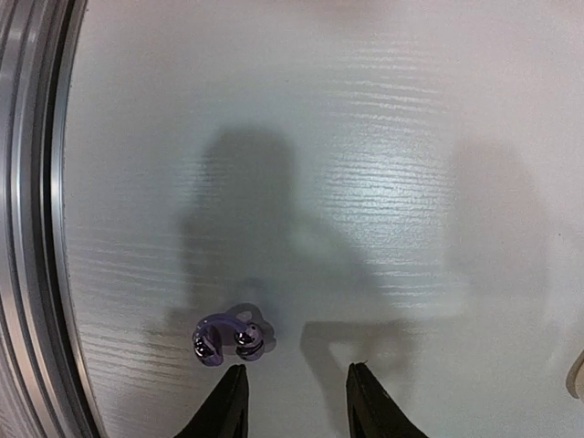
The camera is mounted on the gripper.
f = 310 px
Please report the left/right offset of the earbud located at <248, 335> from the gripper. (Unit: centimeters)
2.0 centimeters to the left
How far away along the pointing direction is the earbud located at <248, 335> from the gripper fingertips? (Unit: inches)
around 1.1 inches
